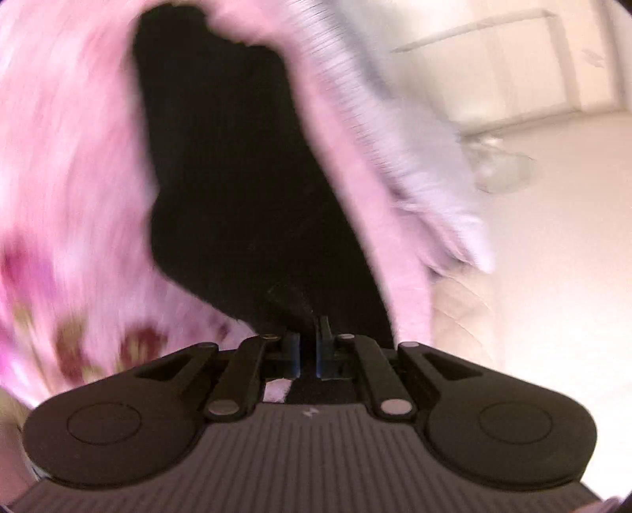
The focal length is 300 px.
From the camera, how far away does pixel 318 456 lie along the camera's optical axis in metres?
0.046

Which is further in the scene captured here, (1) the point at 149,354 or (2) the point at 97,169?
(1) the point at 149,354

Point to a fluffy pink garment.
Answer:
[59,158]

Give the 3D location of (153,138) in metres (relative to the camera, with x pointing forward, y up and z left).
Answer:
(0.164, 0.075, 0.103)

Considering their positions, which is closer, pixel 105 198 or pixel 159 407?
pixel 159 407

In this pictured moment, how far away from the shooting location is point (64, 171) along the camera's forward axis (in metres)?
0.128

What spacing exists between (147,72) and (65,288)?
0.153 metres

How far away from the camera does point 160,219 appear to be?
170 millimetres

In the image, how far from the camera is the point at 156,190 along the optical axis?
16.8 cm

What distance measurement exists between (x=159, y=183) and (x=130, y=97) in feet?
0.216

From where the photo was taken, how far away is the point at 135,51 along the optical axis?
14.7 centimetres

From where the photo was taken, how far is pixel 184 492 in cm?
3.4

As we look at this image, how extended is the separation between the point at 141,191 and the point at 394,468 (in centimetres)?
18.9

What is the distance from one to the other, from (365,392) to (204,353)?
5.0 cm

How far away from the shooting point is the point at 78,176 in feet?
0.442

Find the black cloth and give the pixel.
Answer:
(237, 158)

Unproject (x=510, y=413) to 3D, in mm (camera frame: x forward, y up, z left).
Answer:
(49, -37, -46)

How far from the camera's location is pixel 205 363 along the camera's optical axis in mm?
81

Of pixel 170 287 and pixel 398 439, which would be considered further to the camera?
pixel 170 287
